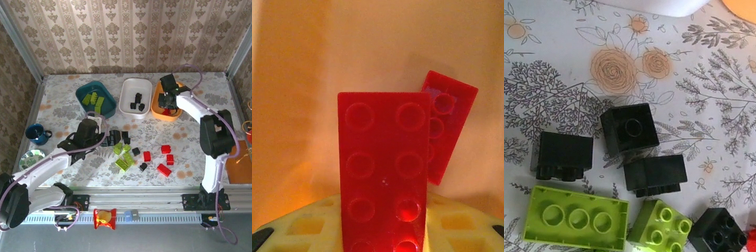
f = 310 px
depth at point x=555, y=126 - 212 millimeters.
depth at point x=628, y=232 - 214 millimeters.
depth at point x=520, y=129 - 200 millimeters.
